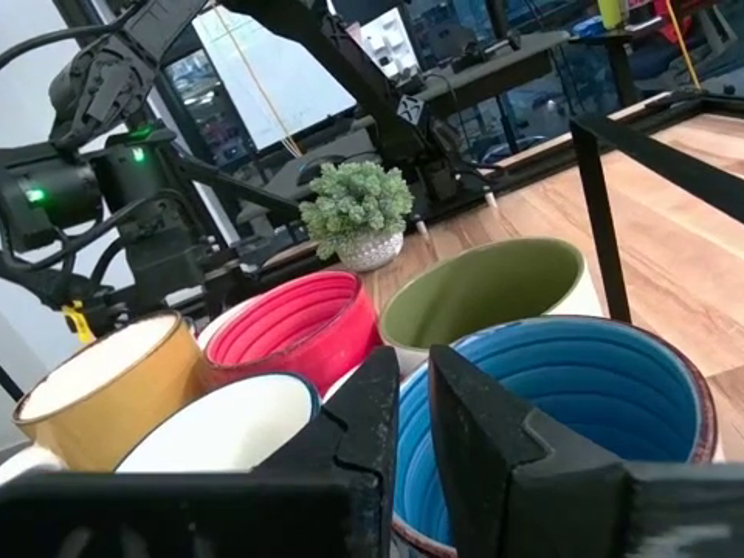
Question: With x counting up from the image's left edge, would assigning the blue mug near column 599, row 372's x to the plant near column 361, row 206 by mistake give an x that is too large or too small?
Answer: too large

Question: If y coordinates were measured upward from the bottom edge of the photo, which of the blue mug near column 599, row 372 or the plant near column 361, row 206 would have the smaller y?
Answer: the blue mug

Question: If paper is unrolled rightward across the image from beyond both, which of the plant near column 361, row 206 or the blue mug near column 599, row 372 vanishes under it second?
Answer: the blue mug

Question: If the two objects were slid sideways until they lined up along the camera's line of sight, which would be blocked from view, the plant near column 361, row 206 or the blue mug near column 599, row 372?
Answer: the plant

Question: If objects were handed over in order from the top of the image to the bottom, which of the plant near column 361, row 206 or the blue mug near column 599, row 372 would be handed over first?
Answer: the plant

